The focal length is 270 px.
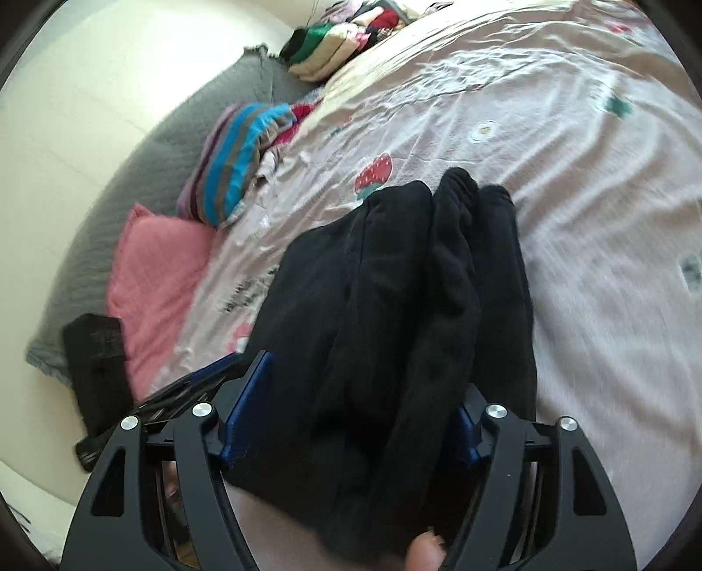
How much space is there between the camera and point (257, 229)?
20.28 inches

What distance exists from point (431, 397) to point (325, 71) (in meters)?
1.883

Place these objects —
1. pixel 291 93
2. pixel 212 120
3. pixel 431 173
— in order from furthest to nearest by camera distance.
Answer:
1. pixel 291 93
2. pixel 212 120
3. pixel 431 173

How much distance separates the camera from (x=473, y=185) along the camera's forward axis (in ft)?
0.469

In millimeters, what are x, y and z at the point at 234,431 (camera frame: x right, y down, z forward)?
(-35, 44, 69)

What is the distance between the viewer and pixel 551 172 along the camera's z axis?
0.437 ft

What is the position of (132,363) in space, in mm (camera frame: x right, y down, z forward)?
(-681, 236, 620)

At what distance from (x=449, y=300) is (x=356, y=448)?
0.072 m

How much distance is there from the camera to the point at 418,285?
115 millimetres

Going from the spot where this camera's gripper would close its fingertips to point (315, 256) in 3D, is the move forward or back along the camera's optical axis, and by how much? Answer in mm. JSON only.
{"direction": "forward", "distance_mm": 87}

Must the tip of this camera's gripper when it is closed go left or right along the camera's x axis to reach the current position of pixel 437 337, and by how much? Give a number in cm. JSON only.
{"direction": "right", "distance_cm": 3.2}

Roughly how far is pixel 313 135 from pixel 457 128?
1.384 feet

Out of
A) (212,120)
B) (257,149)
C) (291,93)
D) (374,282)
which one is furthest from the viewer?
(291,93)

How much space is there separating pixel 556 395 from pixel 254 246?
48.2 centimetres

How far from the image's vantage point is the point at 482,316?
112 millimetres

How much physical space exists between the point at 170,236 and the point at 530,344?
3.188ft

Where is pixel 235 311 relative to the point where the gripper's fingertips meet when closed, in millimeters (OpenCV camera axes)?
(-187, 1, 283)

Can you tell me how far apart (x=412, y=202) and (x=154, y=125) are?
1613mm

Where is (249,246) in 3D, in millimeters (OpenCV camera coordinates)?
(-196, -83, 500)

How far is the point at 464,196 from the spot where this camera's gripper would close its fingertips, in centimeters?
11.1

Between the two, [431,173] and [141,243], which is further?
[141,243]

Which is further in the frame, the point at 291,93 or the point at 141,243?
the point at 291,93

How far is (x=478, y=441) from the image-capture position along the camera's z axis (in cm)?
6.4

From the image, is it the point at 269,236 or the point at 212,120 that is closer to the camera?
the point at 269,236

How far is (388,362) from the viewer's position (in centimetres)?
10.5

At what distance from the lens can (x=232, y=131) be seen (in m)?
0.783

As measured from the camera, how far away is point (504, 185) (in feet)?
0.532
